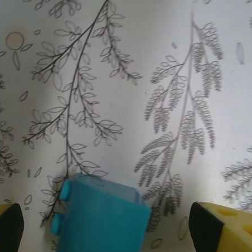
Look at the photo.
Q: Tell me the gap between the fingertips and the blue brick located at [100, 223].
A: roughly 1.8 cm
